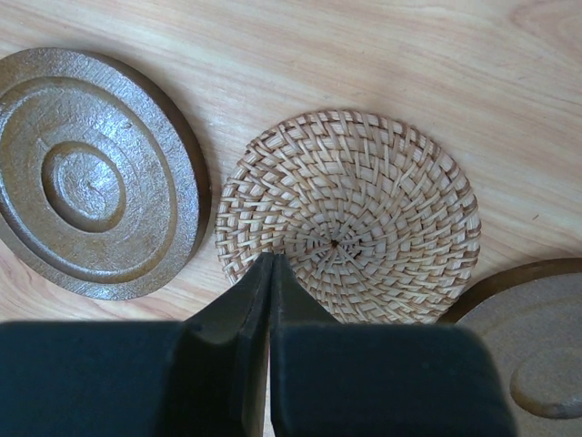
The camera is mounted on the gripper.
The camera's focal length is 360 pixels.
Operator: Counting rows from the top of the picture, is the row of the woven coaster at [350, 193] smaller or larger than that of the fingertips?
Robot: smaller
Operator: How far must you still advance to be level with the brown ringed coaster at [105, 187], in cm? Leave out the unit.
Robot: 2.5
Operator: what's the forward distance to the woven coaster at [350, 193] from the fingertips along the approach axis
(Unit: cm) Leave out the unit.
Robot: 1.3
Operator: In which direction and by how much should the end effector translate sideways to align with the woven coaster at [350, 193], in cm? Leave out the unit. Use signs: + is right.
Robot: 3.0
